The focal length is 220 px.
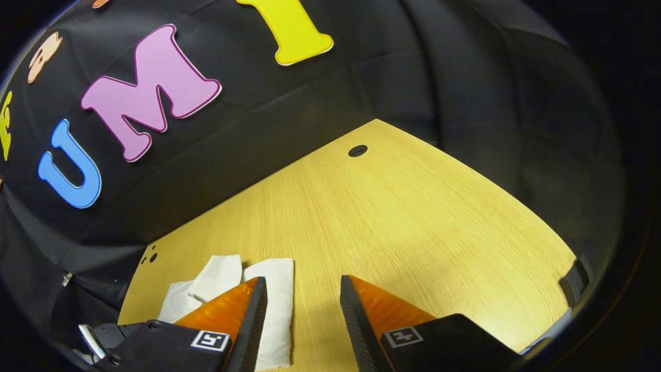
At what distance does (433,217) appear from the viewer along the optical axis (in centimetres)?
30.4

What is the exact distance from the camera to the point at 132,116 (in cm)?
35.2

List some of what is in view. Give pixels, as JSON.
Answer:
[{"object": "trousers", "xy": [270, 316]}]

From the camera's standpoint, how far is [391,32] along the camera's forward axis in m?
0.434

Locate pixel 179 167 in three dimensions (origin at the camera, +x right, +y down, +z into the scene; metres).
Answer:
(-0.424, -0.060, 0.508)

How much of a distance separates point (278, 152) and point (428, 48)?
1.764 feet

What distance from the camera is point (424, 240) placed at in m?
0.282

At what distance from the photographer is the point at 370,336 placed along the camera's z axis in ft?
0.250

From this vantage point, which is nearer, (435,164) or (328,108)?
(435,164)

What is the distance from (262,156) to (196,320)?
56.3cm

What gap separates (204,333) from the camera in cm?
6.0

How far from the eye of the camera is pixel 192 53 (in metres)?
0.335

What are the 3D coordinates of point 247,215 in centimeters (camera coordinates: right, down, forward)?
(-21.9, 9.1, 54.2)

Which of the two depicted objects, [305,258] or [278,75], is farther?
[278,75]

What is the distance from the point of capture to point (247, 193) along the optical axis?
0.642 m

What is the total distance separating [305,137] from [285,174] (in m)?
0.137

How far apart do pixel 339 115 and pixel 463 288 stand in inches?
22.05
